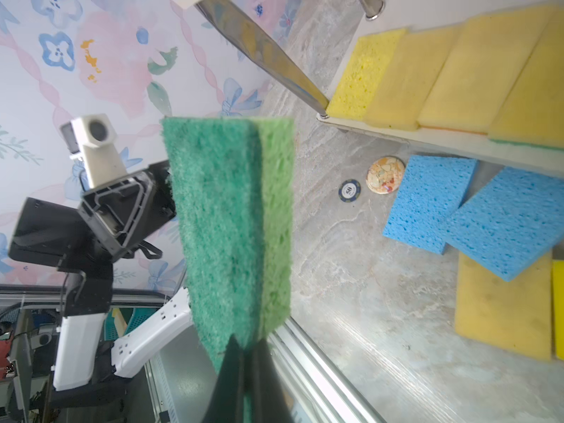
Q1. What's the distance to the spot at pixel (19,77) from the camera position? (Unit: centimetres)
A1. 37.8 centimetres

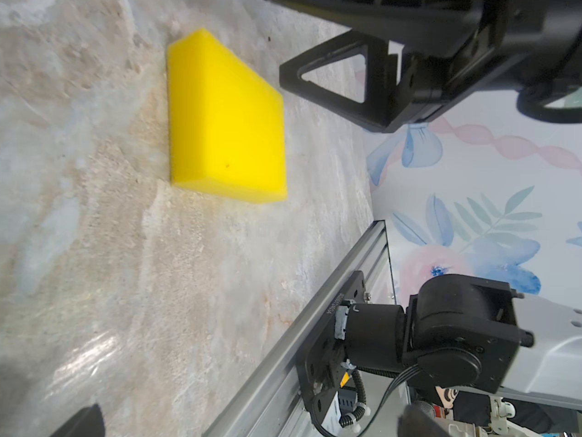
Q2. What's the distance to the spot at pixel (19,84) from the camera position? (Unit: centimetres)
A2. 10.3 centimetres

